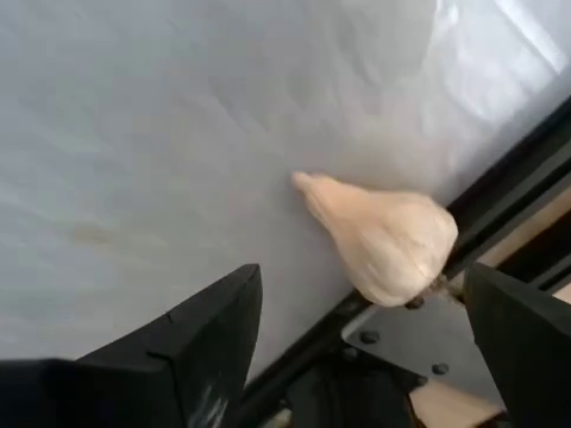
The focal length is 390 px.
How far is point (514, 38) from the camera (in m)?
0.14
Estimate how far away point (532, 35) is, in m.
0.14
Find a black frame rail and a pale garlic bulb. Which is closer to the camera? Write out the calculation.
Black frame rail: pixel (560, 178), depth ~ 15.6 cm
Pale garlic bulb: pixel (388, 243), depth ~ 13.3 cm
Depths: 13.3 < 15.6
Answer: pale garlic bulb
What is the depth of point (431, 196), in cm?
17.8
